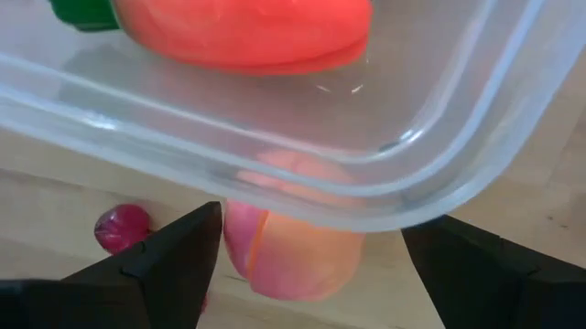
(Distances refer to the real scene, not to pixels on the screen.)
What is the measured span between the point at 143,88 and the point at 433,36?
0.116m

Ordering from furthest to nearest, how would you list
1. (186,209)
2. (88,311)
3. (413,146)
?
(186,209), (413,146), (88,311)

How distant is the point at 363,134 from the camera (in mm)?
118

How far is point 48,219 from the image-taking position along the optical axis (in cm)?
16.3

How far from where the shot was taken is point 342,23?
0.084m

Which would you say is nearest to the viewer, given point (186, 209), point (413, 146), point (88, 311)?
point (88, 311)

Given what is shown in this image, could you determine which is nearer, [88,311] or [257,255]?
[88,311]

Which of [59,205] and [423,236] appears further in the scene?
[59,205]

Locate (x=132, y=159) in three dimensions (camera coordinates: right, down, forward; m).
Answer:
(-0.075, -0.002, 0.141)

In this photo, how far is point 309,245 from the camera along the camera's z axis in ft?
0.309

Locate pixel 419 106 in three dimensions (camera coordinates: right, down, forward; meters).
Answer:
(0.048, -0.022, 0.110)

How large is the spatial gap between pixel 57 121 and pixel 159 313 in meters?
0.129

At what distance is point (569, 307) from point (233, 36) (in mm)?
94

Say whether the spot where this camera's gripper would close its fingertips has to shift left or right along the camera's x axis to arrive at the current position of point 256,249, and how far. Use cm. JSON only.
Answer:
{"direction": "left", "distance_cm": 2.2}

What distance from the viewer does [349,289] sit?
5.65 inches

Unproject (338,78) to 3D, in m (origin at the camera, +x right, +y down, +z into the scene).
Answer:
(0.018, -0.032, 0.112)

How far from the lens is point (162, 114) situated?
13.1 cm

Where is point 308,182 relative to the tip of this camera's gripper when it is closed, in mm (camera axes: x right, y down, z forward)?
(-3, -11, 21)

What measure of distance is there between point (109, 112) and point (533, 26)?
16.9 cm

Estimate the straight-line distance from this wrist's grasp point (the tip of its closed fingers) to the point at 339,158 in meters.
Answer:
0.027

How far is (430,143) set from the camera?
11.5cm

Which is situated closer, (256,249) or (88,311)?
(88,311)

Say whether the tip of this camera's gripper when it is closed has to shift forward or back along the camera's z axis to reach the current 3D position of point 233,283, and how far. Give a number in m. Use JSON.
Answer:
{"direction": "forward", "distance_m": 0.046}

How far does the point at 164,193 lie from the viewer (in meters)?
0.143

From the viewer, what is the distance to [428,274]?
9.1 centimetres

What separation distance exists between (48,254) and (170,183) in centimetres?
10.0

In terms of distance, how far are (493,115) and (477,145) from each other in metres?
0.012
